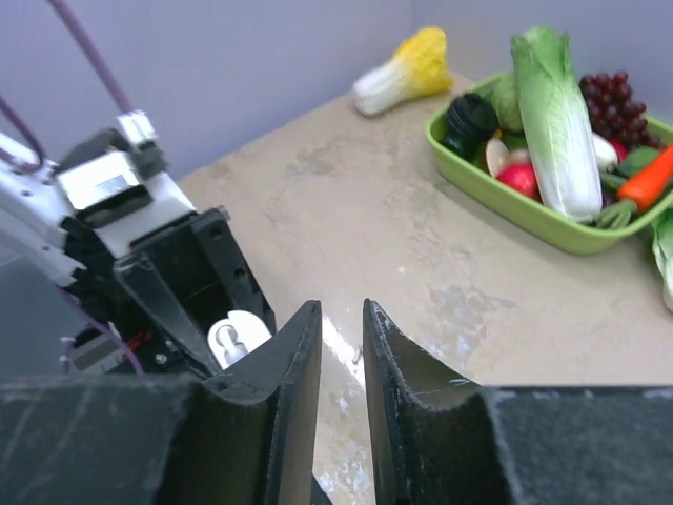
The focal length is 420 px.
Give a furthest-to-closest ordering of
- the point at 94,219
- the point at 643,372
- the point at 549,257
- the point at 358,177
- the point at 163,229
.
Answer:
the point at 358,177 > the point at 549,257 > the point at 643,372 > the point at 163,229 > the point at 94,219

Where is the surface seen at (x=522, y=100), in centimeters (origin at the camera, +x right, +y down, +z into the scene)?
(25.9, -23.1, 59.9)

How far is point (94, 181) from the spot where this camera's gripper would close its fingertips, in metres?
0.169

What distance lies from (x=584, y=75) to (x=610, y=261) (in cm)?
33.1

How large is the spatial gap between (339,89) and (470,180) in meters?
0.441

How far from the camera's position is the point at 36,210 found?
0.355 metres

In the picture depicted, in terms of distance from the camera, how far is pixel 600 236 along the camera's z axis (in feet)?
1.707

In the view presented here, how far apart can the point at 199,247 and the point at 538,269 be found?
0.487 m

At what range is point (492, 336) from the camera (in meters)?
0.536

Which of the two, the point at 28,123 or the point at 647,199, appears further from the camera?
the point at 28,123

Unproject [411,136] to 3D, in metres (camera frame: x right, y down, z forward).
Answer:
(0.128, -0.234, 0.789)

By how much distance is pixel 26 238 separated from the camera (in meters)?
0.414

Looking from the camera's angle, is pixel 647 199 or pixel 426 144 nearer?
pixel 647 199

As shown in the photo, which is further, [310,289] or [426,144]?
[426,144]

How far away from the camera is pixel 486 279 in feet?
1.928

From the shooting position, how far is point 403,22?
919mm

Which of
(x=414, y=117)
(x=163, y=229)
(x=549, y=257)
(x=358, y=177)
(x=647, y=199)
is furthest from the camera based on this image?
(x=414, y=117)

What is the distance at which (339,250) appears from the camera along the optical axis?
64.4cm

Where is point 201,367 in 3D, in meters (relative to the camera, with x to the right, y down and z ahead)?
(-0.097, 0.074, 0.279)

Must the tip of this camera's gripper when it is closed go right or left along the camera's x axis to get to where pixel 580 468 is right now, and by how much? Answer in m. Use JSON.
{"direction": "right", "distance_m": 0.019}

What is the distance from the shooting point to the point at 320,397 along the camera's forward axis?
1.679 ft

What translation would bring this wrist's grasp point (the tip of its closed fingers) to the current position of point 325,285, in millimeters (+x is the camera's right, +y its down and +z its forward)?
(-27, 21, 458)

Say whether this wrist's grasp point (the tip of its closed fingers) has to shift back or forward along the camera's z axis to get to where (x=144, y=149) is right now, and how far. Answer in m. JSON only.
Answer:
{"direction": "forward", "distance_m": 0.095}

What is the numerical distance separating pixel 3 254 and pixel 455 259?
2.435 ft

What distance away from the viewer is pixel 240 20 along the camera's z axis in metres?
0.704

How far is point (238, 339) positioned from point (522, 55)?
1.914ft

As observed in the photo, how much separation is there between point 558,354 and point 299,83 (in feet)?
2.268
